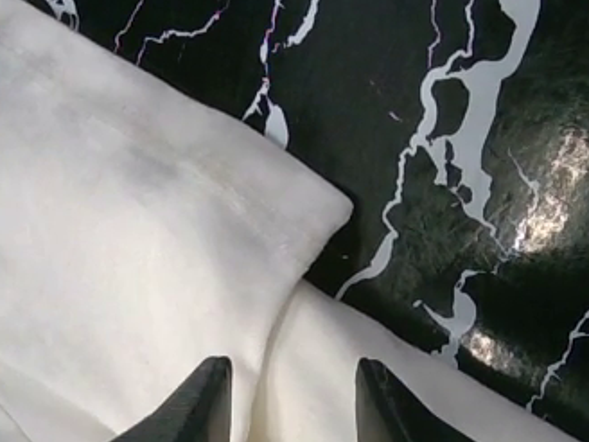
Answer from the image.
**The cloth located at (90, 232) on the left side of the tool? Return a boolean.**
True

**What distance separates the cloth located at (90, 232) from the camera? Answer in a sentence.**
In camera coordinates, the cloth located at (90, 232) has a depth of 22.1 cm.

